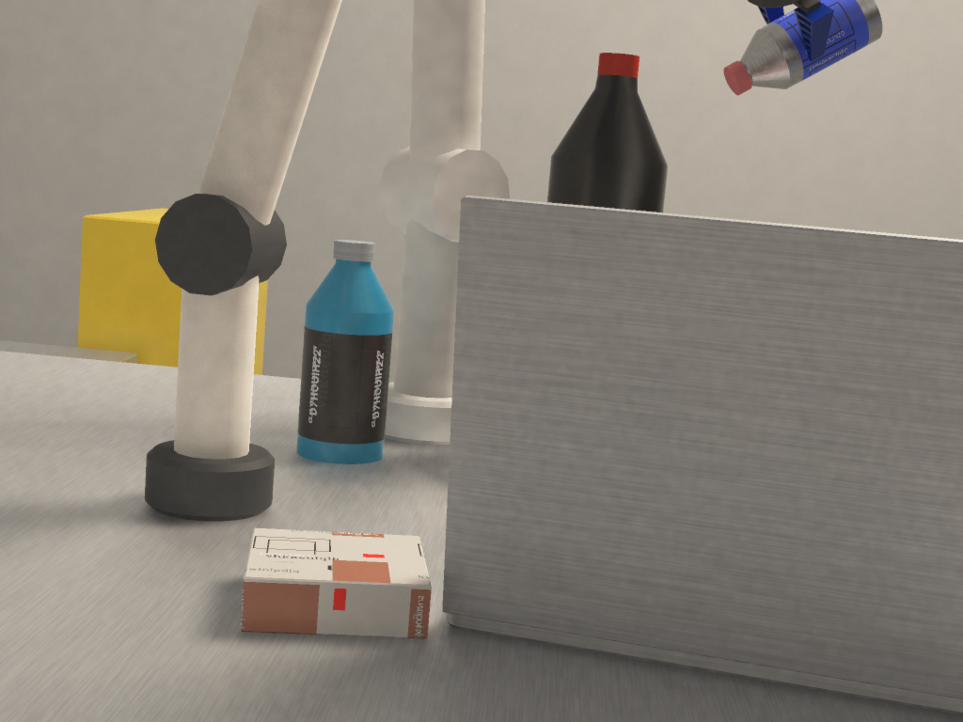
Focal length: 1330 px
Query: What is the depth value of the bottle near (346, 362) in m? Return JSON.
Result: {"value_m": 0.951}
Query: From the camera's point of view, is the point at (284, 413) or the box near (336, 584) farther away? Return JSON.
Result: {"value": "point at (284, 413)"}
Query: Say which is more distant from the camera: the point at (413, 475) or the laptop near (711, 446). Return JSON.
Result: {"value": "point at (413, 475)"}
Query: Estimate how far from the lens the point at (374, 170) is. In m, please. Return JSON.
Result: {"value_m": 4.286}
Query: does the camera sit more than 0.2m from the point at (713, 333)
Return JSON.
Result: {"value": true}
